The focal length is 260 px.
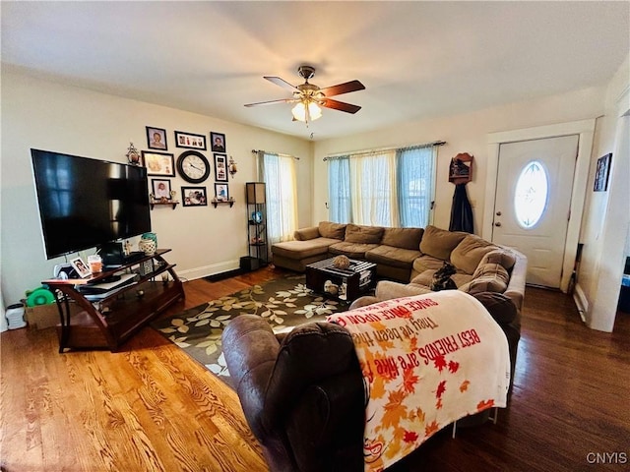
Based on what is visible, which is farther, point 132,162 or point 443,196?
point 443,196

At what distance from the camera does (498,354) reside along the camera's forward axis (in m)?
1.11

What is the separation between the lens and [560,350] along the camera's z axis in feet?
7.00

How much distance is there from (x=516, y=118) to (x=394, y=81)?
6.55 ft

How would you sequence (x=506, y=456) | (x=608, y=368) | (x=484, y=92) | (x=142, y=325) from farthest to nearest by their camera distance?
(x=484, y=92) > (x=142, y=325) > (x=608, y=368) > (x=506, y=456)

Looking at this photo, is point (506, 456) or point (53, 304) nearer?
point (506, 456)

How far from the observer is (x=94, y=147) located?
304 centimetres

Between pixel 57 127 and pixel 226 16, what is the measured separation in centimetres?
246

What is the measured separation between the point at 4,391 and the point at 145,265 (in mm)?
1294

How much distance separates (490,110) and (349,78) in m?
2.35

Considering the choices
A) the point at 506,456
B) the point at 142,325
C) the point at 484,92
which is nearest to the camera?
the point at 506,456

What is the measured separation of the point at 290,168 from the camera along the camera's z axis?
5312 millimetres

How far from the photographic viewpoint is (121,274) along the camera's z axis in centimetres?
258

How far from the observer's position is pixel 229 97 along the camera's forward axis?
3145 millimetres

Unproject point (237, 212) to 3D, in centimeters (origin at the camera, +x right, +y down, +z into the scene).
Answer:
(-137, -41, 459)

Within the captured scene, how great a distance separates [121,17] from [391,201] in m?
4.08

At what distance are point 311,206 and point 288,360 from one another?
17.6 feet

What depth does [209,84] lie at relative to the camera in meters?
2.75

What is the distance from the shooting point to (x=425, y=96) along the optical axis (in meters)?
3.14

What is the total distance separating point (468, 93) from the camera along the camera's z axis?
121 inches

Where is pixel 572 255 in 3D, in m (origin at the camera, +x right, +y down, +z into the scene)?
(3.20, 0.24, 3.21)

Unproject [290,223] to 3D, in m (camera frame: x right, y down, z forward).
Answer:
(-0.50, -0.26, 5.38)

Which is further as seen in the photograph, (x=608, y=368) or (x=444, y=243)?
(x=444, y=243)
